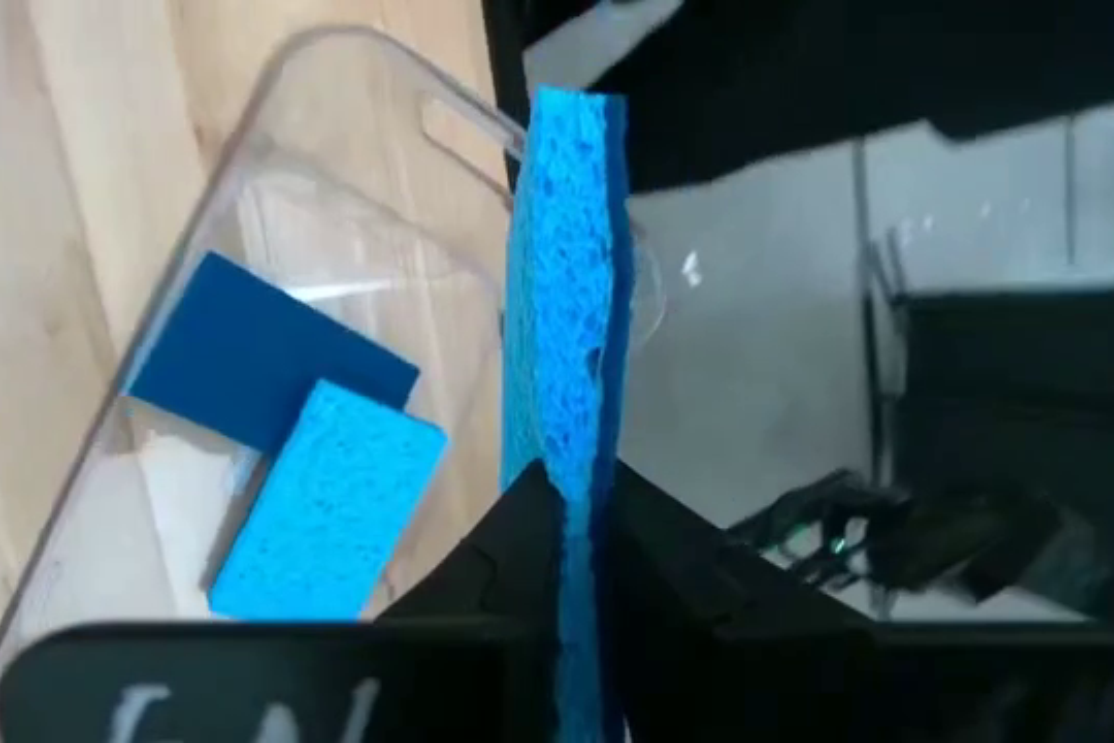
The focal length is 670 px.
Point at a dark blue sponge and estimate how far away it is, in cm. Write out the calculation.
Location: (267, 372)
Edges: (239, 440), (313, 309)
Span in pixels = √((313 − 239)² + (440 − 309)²) = 150 px
Actual span ≈ 6.2 cm
Depth = focal length × actual span / span in pixels = 670 × 6.2 / 150 = 27.7 cm
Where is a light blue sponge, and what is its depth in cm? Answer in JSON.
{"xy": [329, 512], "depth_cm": 27.5}
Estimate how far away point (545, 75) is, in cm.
37.1
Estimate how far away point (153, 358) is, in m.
0.252
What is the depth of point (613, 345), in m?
0.098
